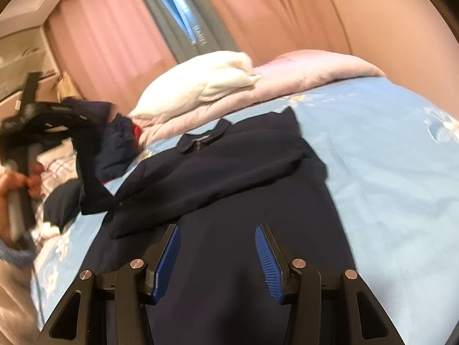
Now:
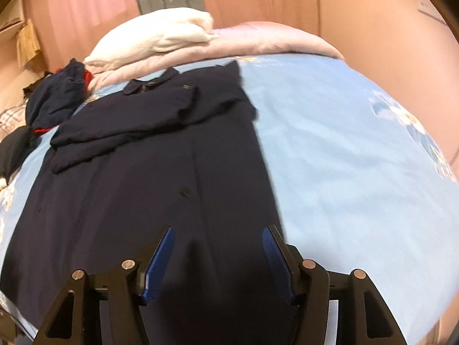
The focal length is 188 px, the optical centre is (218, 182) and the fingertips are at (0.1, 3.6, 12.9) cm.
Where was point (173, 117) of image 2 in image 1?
[237, 180]
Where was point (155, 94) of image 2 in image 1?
[213, 153]
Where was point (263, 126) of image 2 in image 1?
[336, 186]
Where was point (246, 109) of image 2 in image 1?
[315, 167]
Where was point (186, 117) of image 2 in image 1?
[251, 180]
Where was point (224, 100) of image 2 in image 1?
[291, 159]
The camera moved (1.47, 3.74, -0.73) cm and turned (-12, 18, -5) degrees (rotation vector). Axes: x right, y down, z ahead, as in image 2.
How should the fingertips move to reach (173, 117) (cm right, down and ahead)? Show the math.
In image 1: (237, 180)
Lens distortion: too large to triangulate
Depth by eye: about 23.0 cm
Right of the camera: about -5.9 cm
Down from the camera: about -8.5 cm
From the fingertips = (right, down, depth) - fingertips = (-5.9, -8.5, 23.0) - (0.1, 3.6, 12.9) = (-6.0, -12.1, 10.1) cm
Between the fingers? no
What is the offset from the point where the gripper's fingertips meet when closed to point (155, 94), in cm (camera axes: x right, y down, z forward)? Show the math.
In image 1: (213, 153)
Lens distortion: too large to triangulate
Depth by eye: about 26.2 cm
Right of the camera: about -10.0 cm
Down from the camera: about -13.9 cm
From the fingertips = (right, down, depth) - fingertips = (-10.0, -13.9, 26.2) - (0.1, 3.6, 12.9) = (-10.1, -17.5, 13.3) cm
Between the fingers? no
